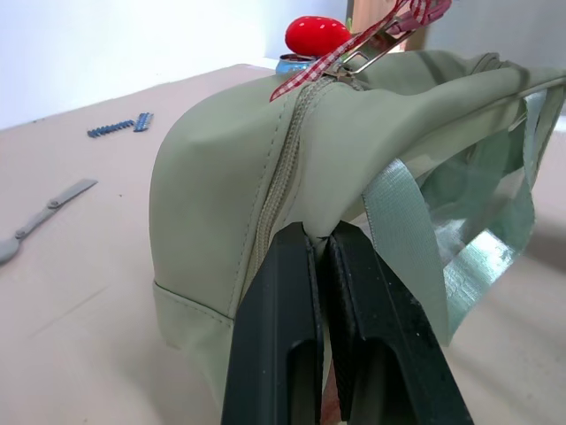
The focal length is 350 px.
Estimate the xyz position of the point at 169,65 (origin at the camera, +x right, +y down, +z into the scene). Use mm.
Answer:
(-224, -287, 671)

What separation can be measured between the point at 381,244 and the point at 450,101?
0.173 feet

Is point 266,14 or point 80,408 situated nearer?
point 80,408

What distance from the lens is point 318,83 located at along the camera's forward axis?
113 mm

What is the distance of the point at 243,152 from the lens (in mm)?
116

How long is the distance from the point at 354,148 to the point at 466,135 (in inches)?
2.45

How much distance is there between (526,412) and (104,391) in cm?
23.3

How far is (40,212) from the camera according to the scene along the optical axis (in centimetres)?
32.1

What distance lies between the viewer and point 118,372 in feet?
0.662

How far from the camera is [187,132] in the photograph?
0.132 metres

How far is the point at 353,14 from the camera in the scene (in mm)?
1109

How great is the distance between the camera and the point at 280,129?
108 mm

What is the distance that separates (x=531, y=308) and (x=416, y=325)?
0.793ft

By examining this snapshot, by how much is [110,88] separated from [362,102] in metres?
0.606

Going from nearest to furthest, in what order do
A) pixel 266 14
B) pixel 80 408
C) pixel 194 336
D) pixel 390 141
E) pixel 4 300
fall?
1. pixel 390 141
2. pixel 194 336
3. pixel 80 408
4. pixel 4 300
5. pixel 266 14

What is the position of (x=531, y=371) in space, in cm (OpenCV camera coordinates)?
(14.7, 9.5, 20.5)

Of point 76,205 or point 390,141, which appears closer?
point 390,141

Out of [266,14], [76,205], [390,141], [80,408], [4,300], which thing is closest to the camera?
[390,141]

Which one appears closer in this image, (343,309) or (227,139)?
(343,309)

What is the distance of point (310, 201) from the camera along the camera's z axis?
0.098m

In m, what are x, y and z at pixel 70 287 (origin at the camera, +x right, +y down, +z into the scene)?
(-0.158, 0.055, 0.253)

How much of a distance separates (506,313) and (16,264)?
0.369m

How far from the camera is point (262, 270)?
74mm
